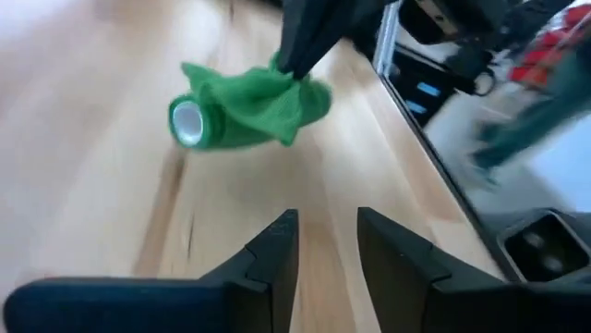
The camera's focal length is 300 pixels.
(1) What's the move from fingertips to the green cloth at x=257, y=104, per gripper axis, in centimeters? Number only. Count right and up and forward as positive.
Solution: -2.7, 3.8, 2.8
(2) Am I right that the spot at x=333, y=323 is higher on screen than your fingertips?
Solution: no
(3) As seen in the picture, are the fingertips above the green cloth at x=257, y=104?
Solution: no
